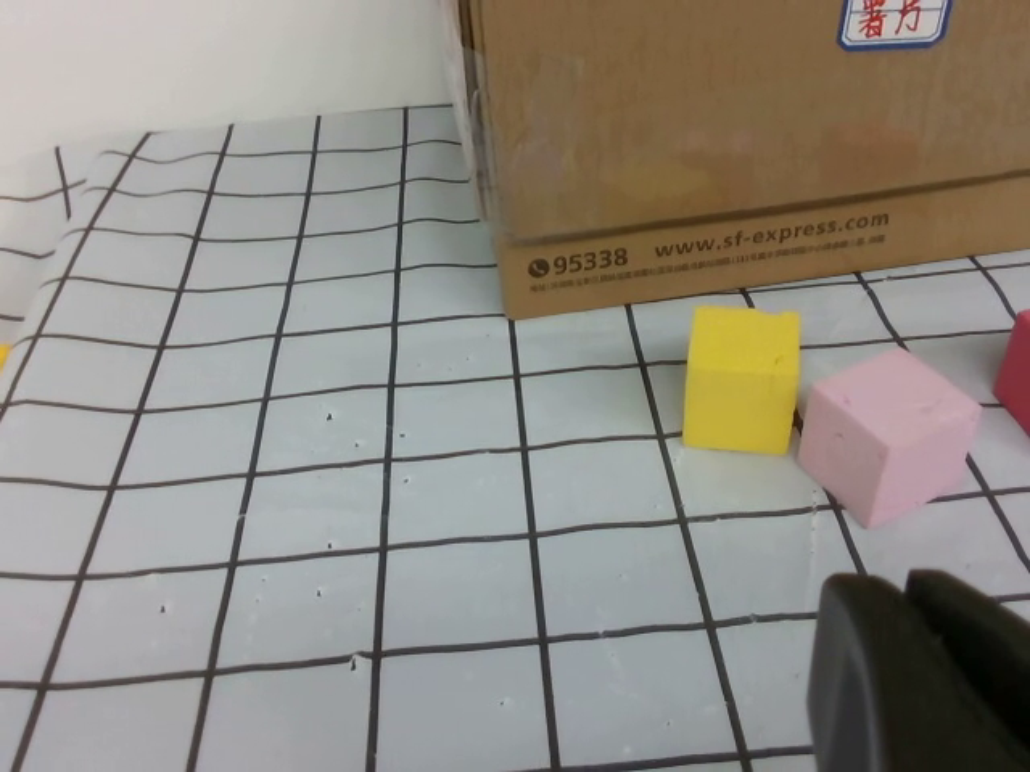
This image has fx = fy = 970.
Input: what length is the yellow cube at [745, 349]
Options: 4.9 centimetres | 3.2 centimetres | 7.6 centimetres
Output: 4.9 centimetres
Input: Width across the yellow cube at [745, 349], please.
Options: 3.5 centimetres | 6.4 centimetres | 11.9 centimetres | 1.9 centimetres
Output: 3.5 centimetres
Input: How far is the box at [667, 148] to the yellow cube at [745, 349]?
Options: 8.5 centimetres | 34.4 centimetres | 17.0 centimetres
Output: 8.5 centimetres
